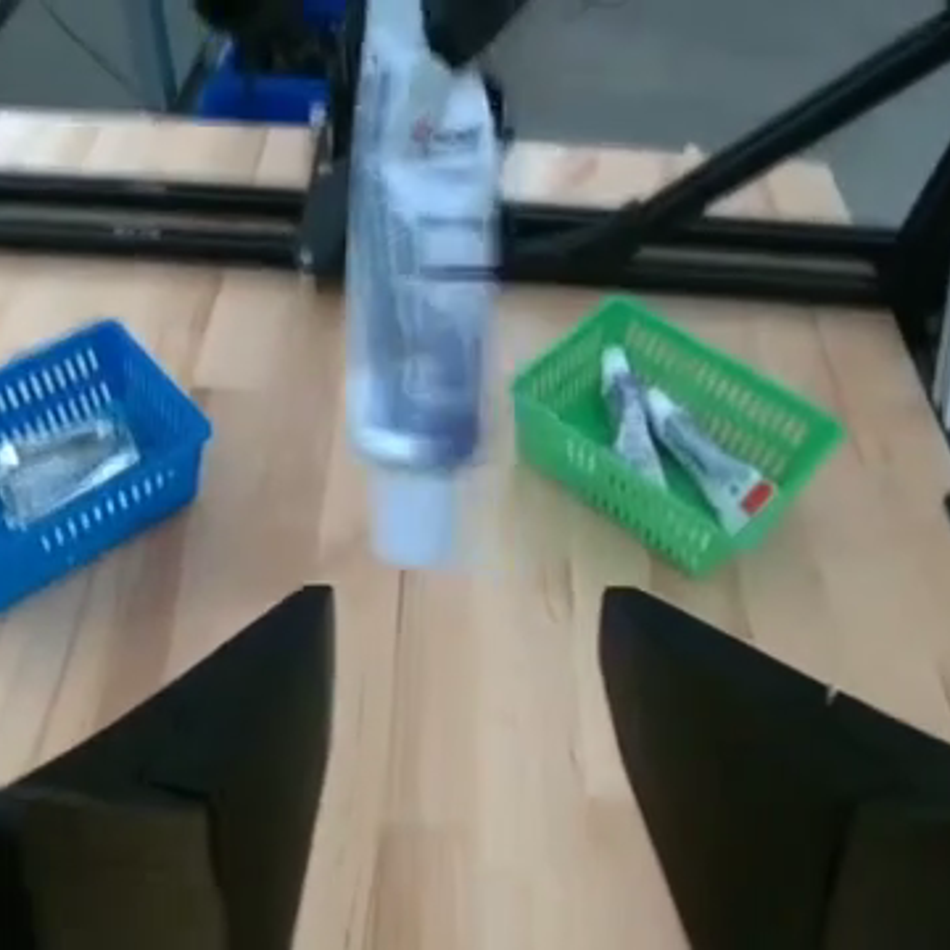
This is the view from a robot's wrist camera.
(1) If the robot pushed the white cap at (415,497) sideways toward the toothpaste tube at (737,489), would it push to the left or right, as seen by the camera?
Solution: right
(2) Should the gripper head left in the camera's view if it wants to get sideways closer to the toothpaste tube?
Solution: no
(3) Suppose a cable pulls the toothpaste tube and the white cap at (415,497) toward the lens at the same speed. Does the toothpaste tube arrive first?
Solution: no
